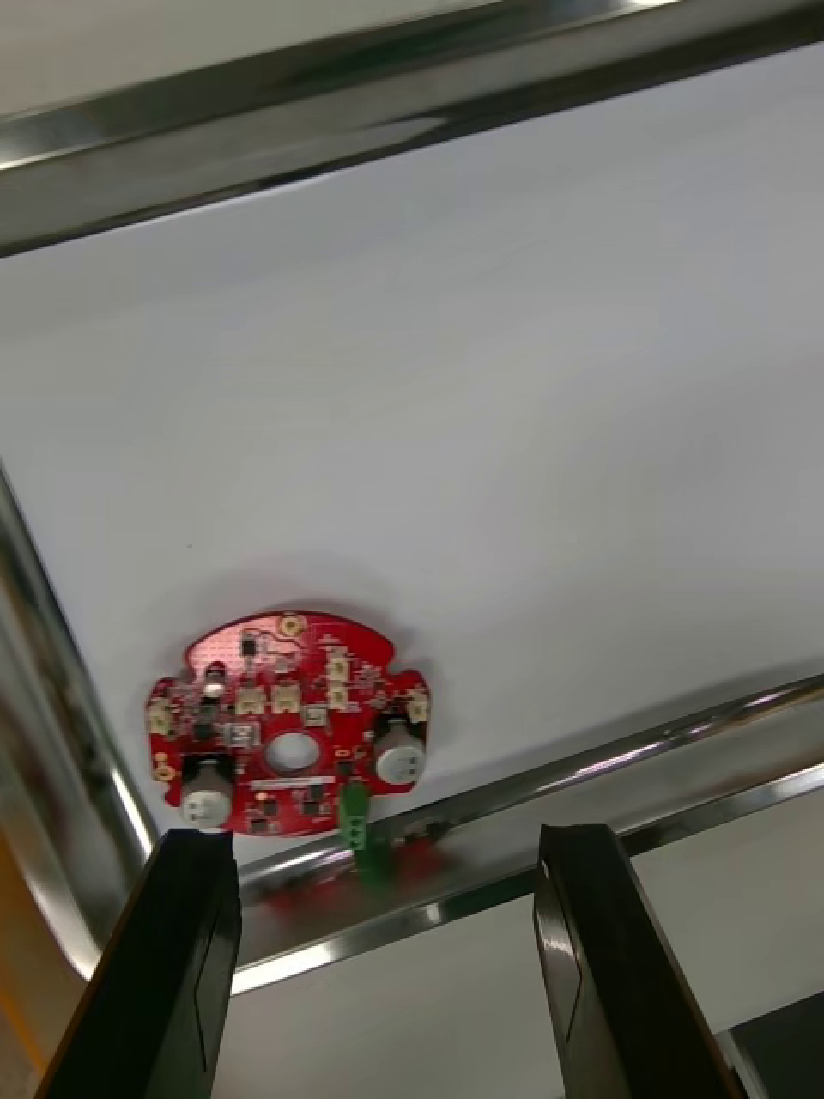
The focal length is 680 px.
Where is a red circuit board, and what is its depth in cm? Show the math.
Pixel: (335, 704)
Opposite edges: (148, 732), (428, 712)
Apparent size = sqrt((428 - 148)**2 + (732 - 712)**2) = 281 px
Real size ~ 8.9 cm
Distance from the camera = focal length * real size / apparent size = 680 * 8.9 / 281 = 21.5 cm
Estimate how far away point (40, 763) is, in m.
0.20
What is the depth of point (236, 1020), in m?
0.26
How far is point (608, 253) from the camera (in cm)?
21.1
